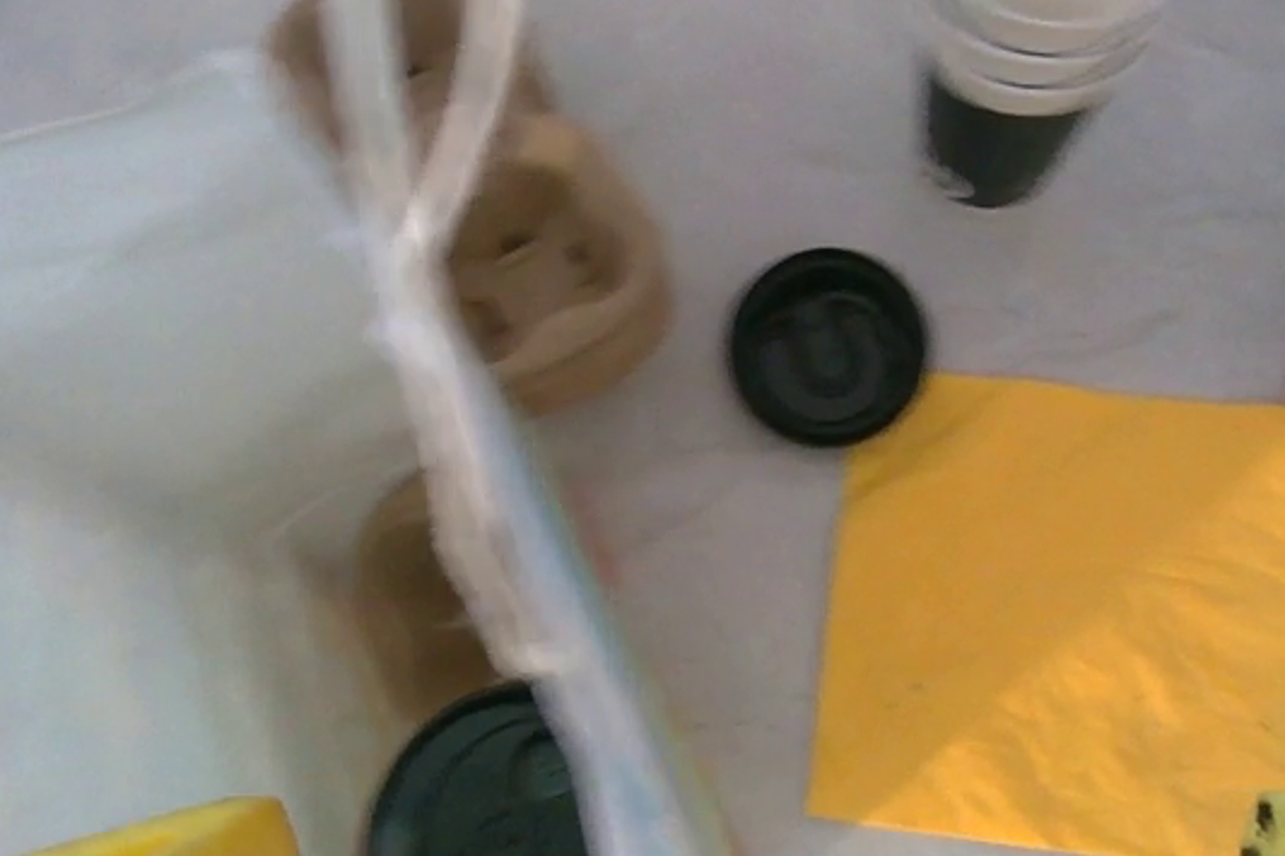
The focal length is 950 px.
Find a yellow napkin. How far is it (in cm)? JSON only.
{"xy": [1078, 606], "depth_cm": 40.1}
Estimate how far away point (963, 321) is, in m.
0.44
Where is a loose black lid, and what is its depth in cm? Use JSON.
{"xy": [828, 343], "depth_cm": 42.8}
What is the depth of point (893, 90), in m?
0.47
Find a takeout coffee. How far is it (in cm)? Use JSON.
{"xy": [495, 852], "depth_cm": 24.7}
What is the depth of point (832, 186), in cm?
46.1
